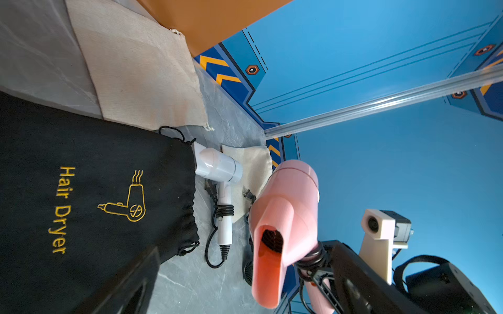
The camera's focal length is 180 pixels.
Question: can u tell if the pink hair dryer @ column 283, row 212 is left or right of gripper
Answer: right

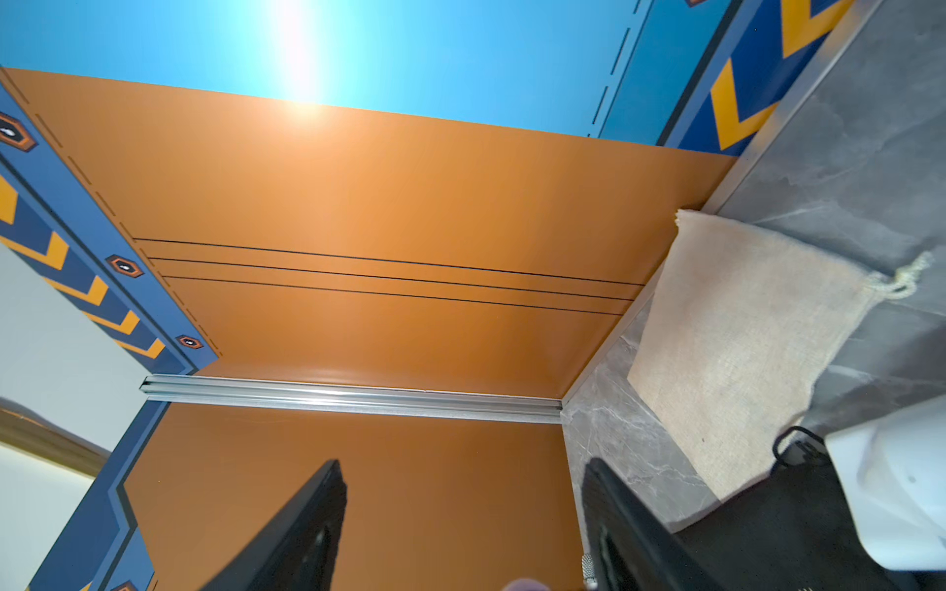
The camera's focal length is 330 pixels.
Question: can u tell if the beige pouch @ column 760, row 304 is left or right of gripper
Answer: right

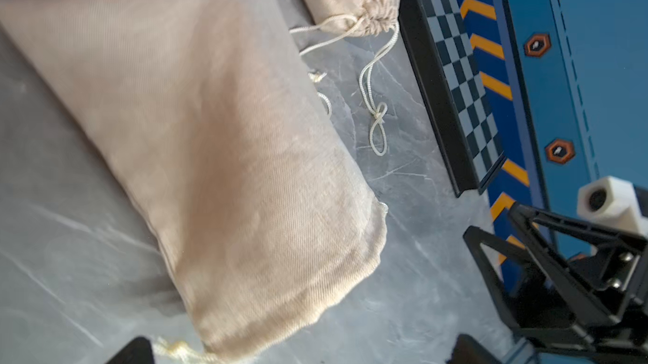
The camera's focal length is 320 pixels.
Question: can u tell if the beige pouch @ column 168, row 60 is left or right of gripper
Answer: left

